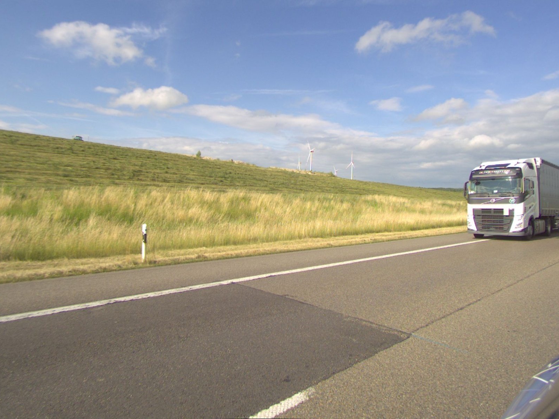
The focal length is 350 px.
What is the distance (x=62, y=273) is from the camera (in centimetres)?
759

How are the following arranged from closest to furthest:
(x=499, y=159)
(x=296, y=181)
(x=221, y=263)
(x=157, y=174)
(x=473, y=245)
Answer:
(x=221, y=263) → (x=473, y=245) → (x=499, y=159) → (x=157, y=174) → (x=296, y=181)

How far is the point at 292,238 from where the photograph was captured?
16.6 m

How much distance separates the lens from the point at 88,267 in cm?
809

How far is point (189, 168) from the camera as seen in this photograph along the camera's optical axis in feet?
169

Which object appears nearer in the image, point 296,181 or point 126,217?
point 126,217

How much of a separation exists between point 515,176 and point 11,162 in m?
39.2

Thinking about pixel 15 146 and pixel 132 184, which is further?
pixel 15 146

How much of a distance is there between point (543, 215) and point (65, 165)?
3934 centimetres

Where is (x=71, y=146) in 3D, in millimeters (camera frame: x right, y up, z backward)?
(-32442, 9385, -52657)

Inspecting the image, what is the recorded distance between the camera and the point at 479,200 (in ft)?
57.1

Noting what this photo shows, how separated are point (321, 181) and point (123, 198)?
55.8m

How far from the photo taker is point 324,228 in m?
19.0

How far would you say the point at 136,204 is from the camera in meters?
22.8

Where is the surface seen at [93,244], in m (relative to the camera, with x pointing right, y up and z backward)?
(-6.18, -1.13, -11.30)

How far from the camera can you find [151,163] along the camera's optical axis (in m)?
49.6

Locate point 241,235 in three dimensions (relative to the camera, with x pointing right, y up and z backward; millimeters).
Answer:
(-1708, -1104, -15330)

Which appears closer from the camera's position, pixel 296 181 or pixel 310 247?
pixel 310 247

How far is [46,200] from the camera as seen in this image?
64.0 ft

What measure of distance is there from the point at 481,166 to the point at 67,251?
18.5m

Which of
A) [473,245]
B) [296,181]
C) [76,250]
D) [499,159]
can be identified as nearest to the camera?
[76,250]

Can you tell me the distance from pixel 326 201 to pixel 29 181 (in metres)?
26.4

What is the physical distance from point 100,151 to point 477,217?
54.1 m
